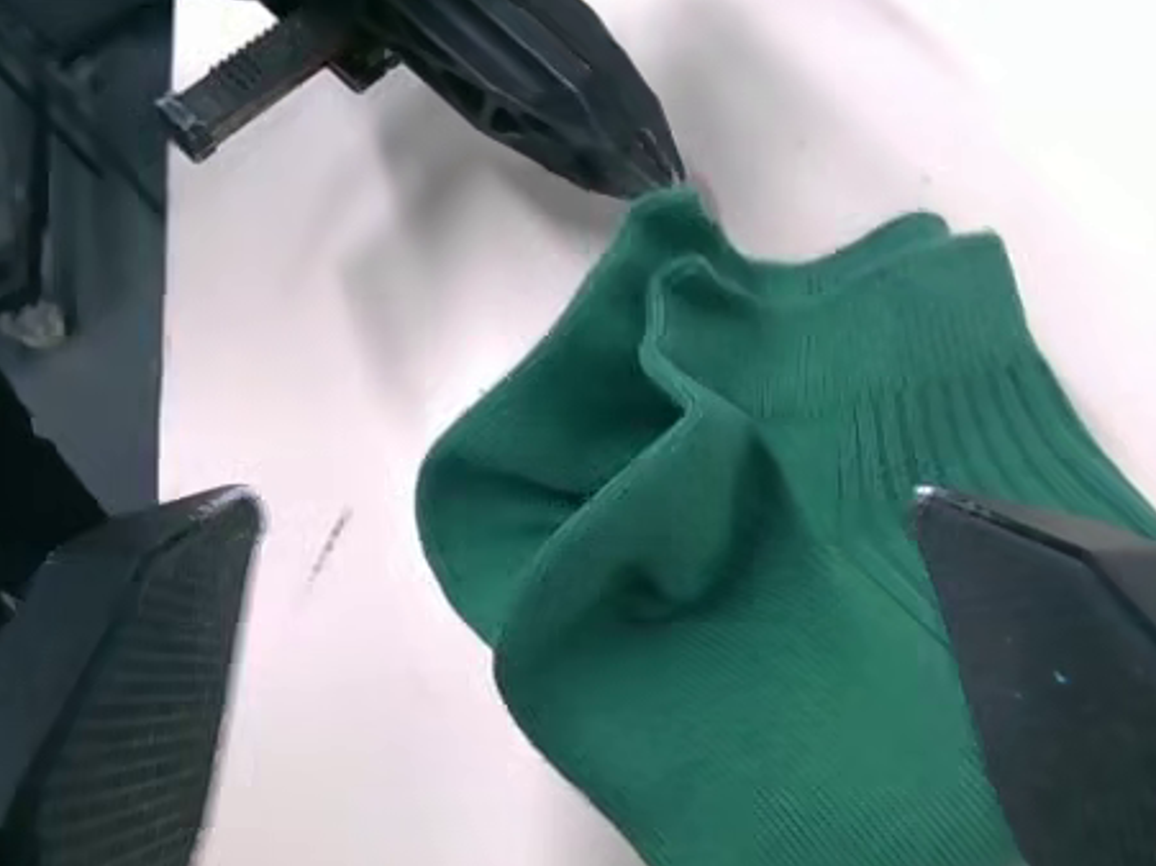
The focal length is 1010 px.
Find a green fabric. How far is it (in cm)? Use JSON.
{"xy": [790, 646], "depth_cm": 15.3}
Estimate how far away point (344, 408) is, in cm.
25.9
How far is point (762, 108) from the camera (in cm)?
25.5
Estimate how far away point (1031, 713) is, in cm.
8.0
